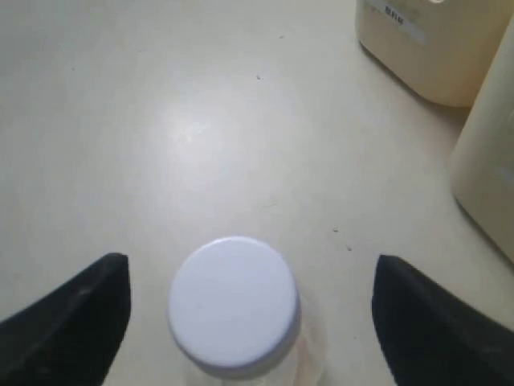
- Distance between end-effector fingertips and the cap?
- approx. 19 mm
